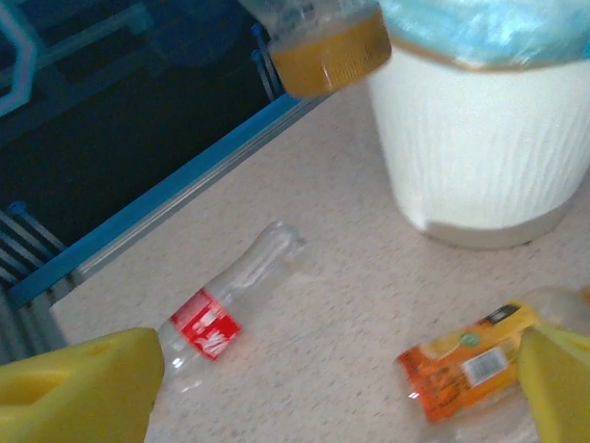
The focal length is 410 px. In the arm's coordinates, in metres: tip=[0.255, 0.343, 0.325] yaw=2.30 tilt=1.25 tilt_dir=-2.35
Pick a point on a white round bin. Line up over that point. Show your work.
White round bin: at (489, 151)
Going straight down, the gripper lands: below the image
Error right in the image ≈ 0.105 m
Error up in the image ≈ 0.228 m
Image right, in the arm's axes = (cos(yaw), sin(yaw)) = (cos(2.30), sin(2.30)) = (-0.666, 0.746)
Image up, in the arm's axes = (-sin(yaw), cos(yaw)) = (-0.746, -0.666)
Move = error right · image right + error up · image up = 0.105 · (-0.666, 0.746) + 0.228 · (-0.746, -0.666) = (-0.240, -0.074) m
Goal = tip + move = (0.255, 0.343) + (-0.240, -0.074) = (0.015, 0.269) m
Length of the move = √((-0.240)² + (-0.074)²) = 0.251 m
Lined up to begin with (within 0.02 m)? 0.251 ≥ 0.02, so no
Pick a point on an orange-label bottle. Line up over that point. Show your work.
Orange-label bottle: at (466, 365)
Going straight down, the gripper lands: below the image
Error right in the image ≈ 0.058 m
Error up in the image ≈ 0.095 m
Image right, in the arm's axes = (cos(yaw), sin(yaw)) = (cos(2.30), sin(2.30)) = (-0.666, 0.746)
Image up, in the arm's axes = (-sin(yaw), cos(yaw)) = (-0.746, -0.666)
Move = error right · image right + error up · image up = 0.058 · (-0.666, 0.746) + 0.095 · (-0.746, -0.666) = (-0.109, -0.020) m
Goal = tip + move = (0.255, 0.343) + (-0.109, -0.020) = (0.146, 0.323) m
Length of the move = √((-0.109)² + (-0.020)²) = 0.111 m
Lined up to begin with (within 0.02 m)? 0.111 ≥ 0.02, so no
